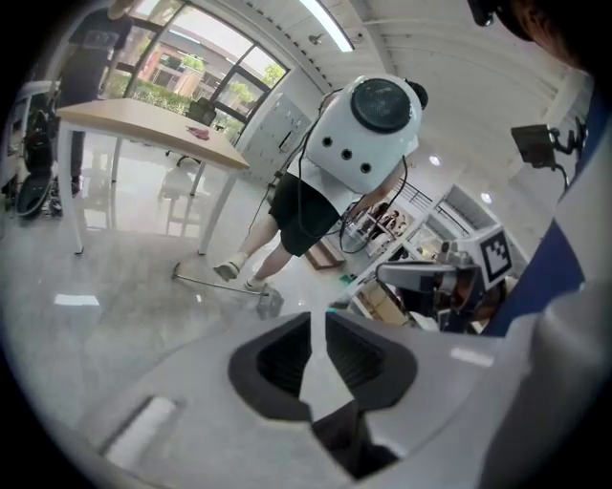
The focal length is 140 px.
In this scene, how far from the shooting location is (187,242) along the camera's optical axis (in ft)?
2.996

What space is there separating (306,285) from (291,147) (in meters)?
2.816

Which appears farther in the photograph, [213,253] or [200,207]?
[200,207]

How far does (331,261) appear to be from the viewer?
207.5cm

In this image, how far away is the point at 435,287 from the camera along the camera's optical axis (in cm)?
14.0

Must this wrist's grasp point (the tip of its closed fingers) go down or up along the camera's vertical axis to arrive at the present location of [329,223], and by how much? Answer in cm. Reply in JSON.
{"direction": "up", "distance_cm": 15.3}

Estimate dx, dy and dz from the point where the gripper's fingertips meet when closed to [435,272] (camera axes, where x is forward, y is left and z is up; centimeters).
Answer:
(2.6, -13.7, 1.8)

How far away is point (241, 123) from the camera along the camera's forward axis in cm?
236.1

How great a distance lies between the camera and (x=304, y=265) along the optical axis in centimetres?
175.7

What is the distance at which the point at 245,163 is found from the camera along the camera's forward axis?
0.685 metres

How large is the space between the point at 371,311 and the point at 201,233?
185.2 centimetres

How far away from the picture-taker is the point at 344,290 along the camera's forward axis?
5.354ft

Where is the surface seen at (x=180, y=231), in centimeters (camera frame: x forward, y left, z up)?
(91.5, 104.5, 8.9)

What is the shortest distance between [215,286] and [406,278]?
103.4cm

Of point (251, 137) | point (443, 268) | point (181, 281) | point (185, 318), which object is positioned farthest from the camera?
point (251, 137)

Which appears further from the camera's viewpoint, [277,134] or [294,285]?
[277,134]

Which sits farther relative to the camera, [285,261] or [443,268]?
[285,261]

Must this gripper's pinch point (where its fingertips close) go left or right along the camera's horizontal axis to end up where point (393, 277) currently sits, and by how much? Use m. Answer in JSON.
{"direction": "right", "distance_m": 0.097}

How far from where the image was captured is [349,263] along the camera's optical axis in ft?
7.415

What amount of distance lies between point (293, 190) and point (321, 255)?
4.828 ft

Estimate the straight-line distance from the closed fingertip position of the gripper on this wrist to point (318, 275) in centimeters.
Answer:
172.2

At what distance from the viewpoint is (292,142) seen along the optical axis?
2662mm

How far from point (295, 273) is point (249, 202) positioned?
1354 millimetres

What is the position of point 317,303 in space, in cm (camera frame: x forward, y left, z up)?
(137.6, -6.8, -60.8)

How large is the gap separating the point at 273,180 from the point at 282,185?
123.12 inches

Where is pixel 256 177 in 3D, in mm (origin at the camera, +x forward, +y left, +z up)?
(2823, 1167, 1413)

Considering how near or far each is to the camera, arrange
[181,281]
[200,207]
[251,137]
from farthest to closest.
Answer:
[251,137] > [200,207] > [181,281]
